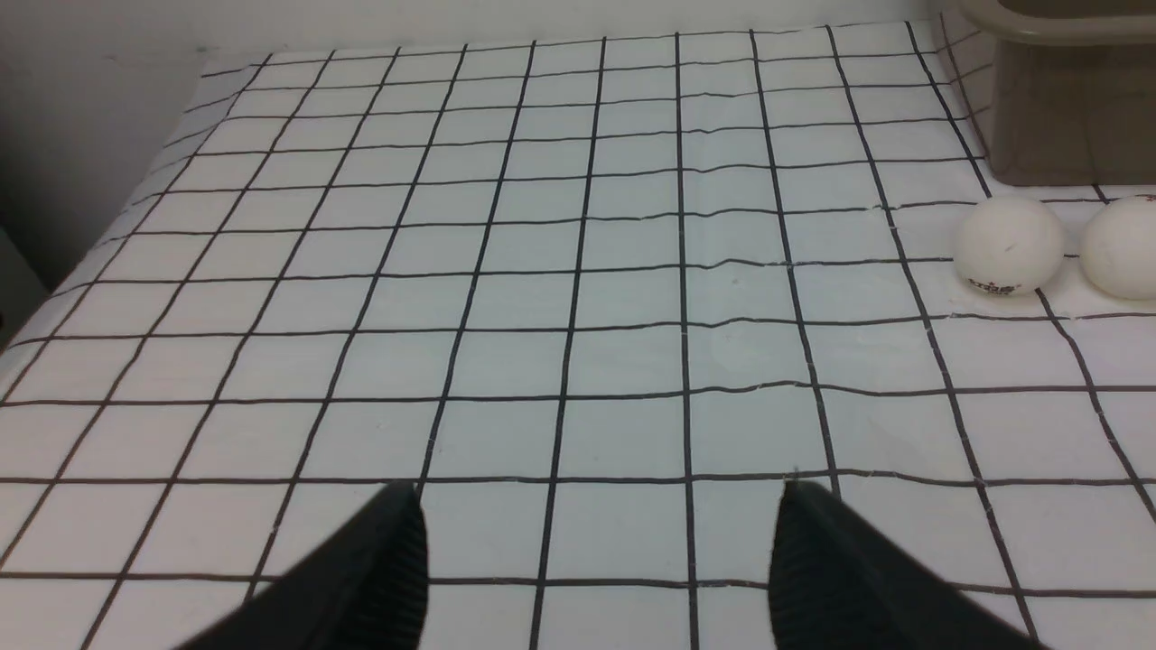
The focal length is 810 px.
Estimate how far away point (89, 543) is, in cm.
28.4
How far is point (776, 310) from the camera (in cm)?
34.1
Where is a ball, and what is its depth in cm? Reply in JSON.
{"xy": [1117, 249], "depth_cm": 31.0}
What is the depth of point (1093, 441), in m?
0.278
